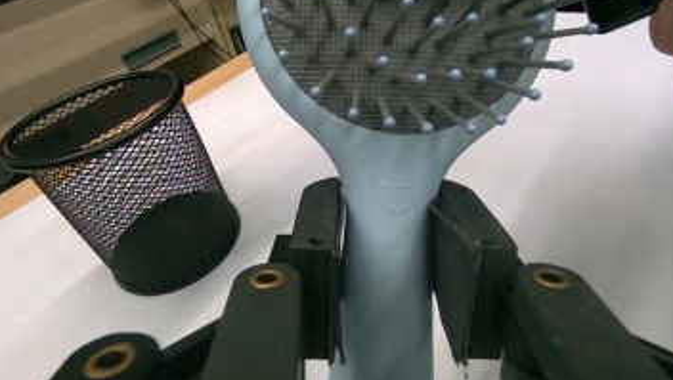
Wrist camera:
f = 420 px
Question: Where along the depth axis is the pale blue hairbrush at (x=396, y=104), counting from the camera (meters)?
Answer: About 0.08 m

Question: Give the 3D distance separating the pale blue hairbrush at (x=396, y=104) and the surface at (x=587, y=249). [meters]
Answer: About 0.17 m

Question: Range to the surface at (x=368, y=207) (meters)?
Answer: About 0.09 m

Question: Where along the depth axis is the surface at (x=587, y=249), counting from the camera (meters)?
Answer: About 0.20 m

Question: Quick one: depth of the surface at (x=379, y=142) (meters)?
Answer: About 0.09 m

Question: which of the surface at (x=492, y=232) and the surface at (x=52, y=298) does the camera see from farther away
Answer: The surface at (x=52, y=298)

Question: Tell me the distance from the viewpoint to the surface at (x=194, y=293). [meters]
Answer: About 0.23 m

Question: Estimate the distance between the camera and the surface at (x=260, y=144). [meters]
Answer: About 0.34 m

